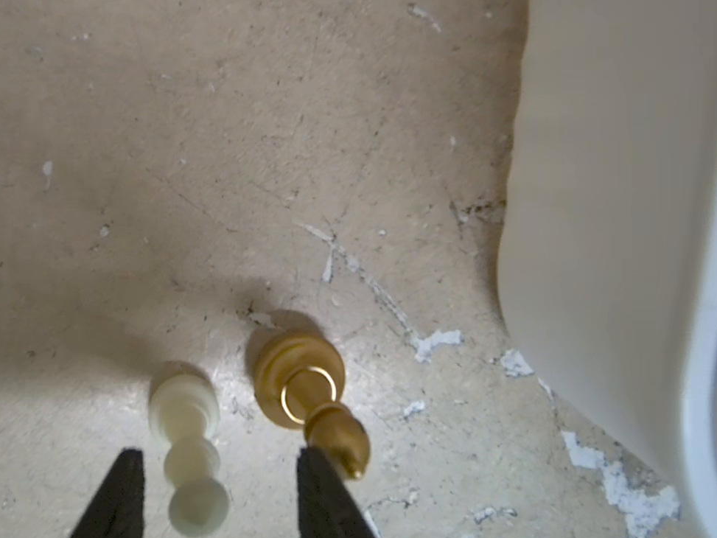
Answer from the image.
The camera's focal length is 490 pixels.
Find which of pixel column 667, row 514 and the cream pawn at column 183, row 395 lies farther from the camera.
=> pixel column 667, row 514
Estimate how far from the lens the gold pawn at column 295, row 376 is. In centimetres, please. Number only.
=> 13.2
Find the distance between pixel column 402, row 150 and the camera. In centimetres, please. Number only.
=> 14.4
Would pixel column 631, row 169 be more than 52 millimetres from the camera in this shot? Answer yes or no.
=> Yes.
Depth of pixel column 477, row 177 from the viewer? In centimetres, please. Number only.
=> 15.6
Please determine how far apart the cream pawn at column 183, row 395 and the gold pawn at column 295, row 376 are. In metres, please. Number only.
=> 0.030
